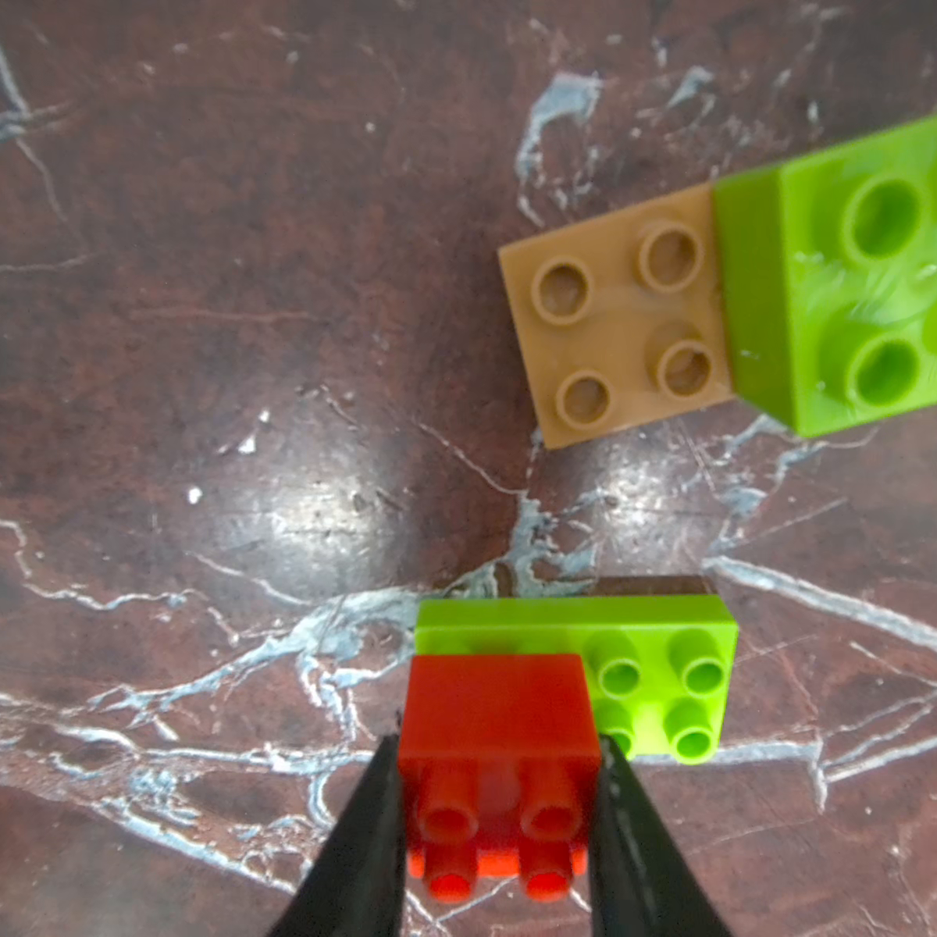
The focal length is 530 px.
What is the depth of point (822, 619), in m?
0.115
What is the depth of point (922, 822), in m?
0.137
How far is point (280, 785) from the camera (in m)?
0.129
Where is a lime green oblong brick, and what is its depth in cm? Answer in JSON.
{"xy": [665, 680], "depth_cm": 10.6}
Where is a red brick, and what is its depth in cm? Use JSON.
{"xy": [498, 702], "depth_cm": 8.8}
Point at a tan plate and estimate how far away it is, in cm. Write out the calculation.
Position in the image: (618, 325)
Edge pixels: (520, 347), (719, 291)
Size in pixels = sqrt((719 - 520)**2 + (347 - 291)**2) = 207 px
Real size ~ 3.1 cm
Distance = focal length * real size / size in pixels = 530 * 3.1 / 207 = 7.9 cm
